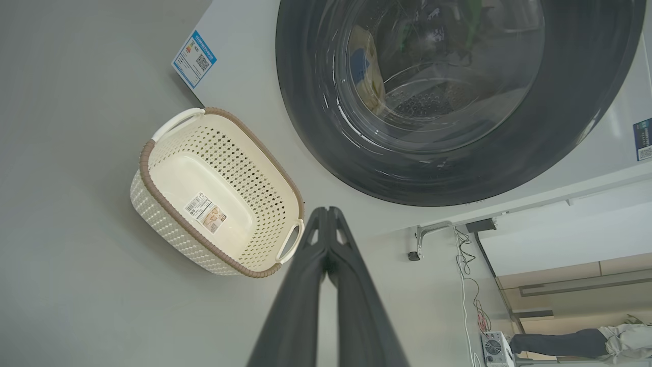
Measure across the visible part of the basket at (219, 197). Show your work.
True size ~ 24.6 cm
Endpoints: (172, 245), (268, 150)
Apparent size = sqrt((268 - 172)**2 + (245 - 150)**2) = 135 px
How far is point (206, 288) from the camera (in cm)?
47.0
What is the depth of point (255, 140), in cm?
50.9
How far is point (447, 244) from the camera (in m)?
2.006
